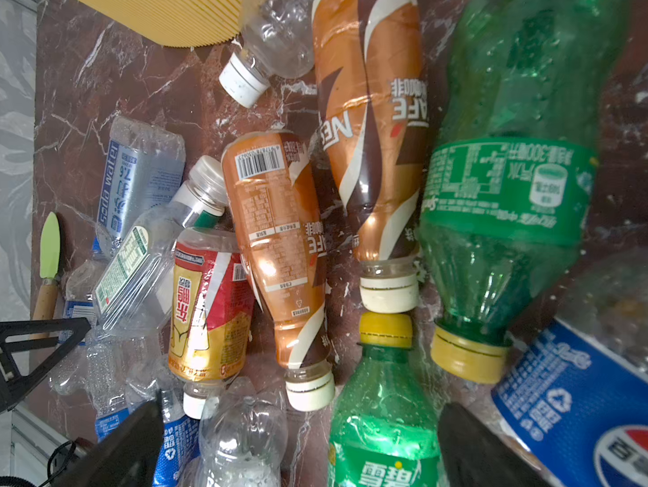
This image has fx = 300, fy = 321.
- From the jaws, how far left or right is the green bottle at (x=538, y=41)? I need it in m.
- right: 0.091 meters
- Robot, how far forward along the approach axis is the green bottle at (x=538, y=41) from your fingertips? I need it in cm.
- 6.8 centimeters
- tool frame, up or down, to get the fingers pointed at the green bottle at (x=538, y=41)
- up
